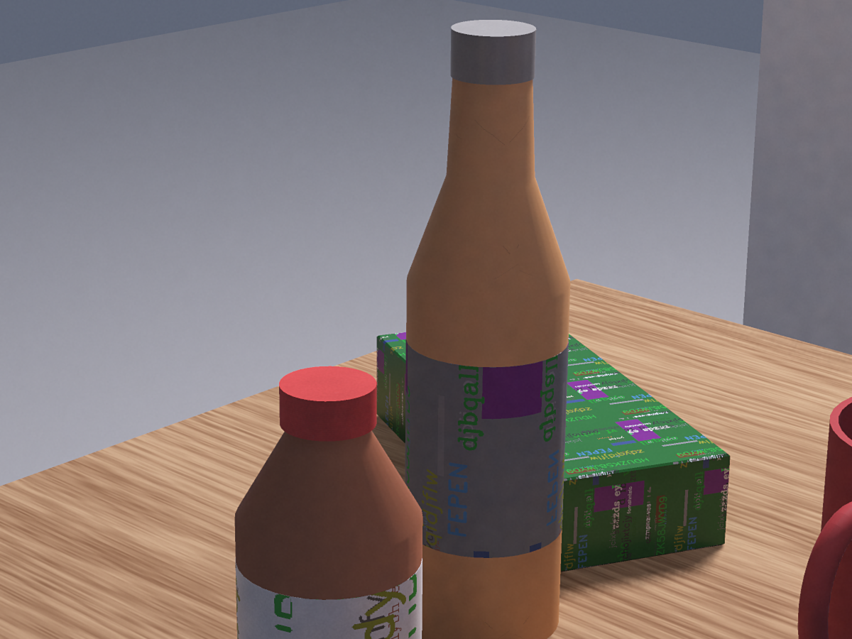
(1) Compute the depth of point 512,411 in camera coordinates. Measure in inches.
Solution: Looking through the camera, point 512,411 is about 29.0 in away.
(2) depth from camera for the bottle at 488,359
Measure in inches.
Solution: The camera is separated from the bottle at 488,359 by 28.7 in.
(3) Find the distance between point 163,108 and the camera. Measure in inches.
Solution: The distance from the camera to point 163,108 comes out to 210.0 in.
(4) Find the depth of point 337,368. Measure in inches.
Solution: The distance from the camera to point 337,368 is 25.2 in.
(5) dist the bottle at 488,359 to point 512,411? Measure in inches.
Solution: The vector from the bottle at 488,359 to point 512,411 has a length of 0.9 in.
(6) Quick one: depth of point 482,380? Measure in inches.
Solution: The distance from the camera to point 482,380 is 28.8 in.
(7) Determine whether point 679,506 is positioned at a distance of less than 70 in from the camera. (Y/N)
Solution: Y.
